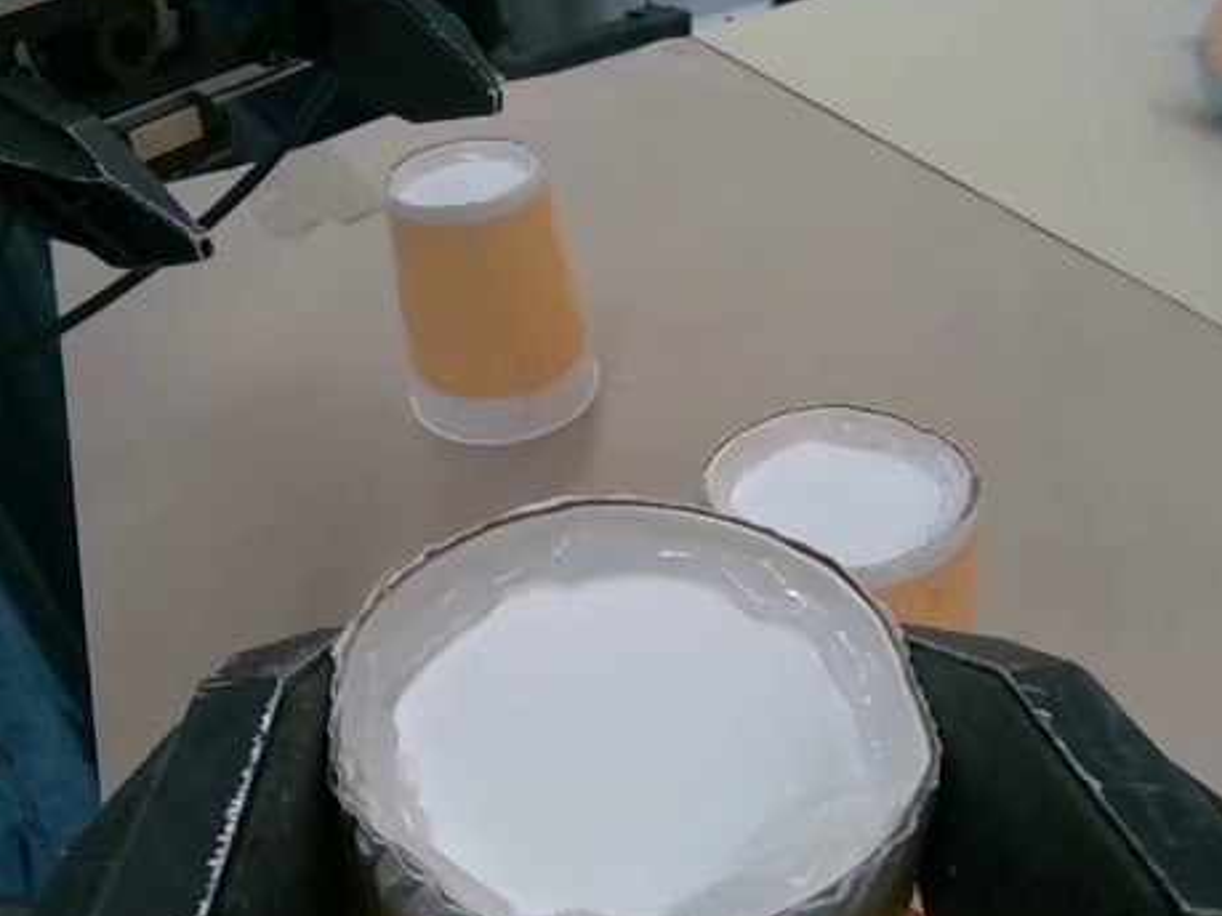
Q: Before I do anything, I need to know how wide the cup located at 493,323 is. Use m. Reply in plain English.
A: A gripper closing on the cup located at 493,323 needs an opening of about 0.060 m.
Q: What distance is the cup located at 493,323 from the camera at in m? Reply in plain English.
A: The picture puts the cup located at 493,323 at a depth of 0.347 m.
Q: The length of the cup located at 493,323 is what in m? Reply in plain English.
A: Judging from the image, the cup located at 493,323 is about 0.101 m long.
